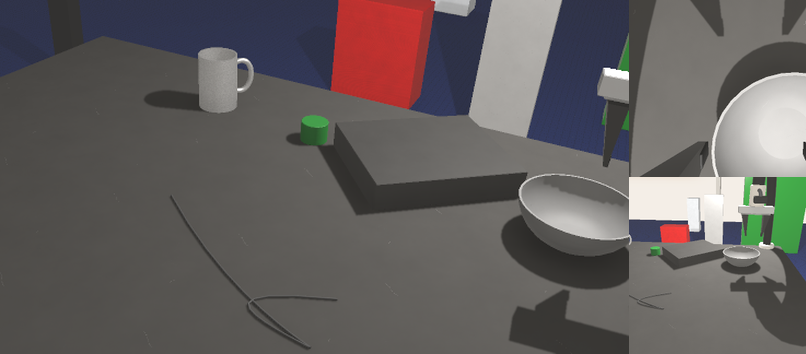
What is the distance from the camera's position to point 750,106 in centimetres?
27.7

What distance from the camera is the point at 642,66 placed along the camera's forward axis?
0.304 m

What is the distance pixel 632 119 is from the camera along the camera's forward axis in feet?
1.048

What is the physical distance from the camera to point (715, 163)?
0.819 ft

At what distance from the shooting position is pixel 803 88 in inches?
10.12

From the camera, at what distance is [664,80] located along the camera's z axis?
0.303 meters

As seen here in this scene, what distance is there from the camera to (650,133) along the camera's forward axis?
31.9 centimetres
